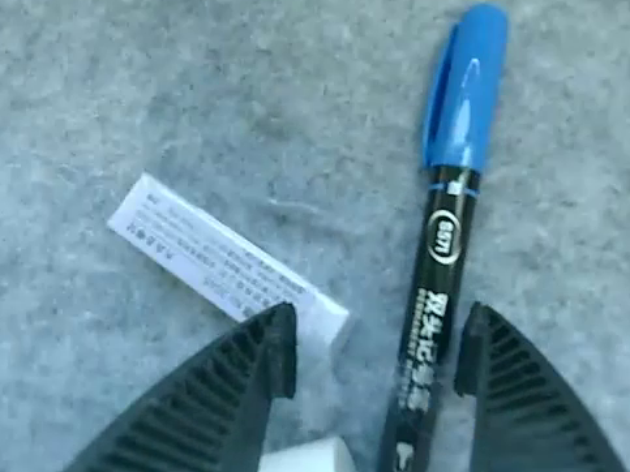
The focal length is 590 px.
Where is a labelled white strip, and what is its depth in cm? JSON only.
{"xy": [221, 266], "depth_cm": 14.4}
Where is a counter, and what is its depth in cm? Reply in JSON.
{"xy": [103, 54], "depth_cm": 16.9}
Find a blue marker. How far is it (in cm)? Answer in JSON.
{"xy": [444, 250], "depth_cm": 13.1}
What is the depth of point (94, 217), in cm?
15.6
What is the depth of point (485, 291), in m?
0.13
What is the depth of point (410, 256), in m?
0.14
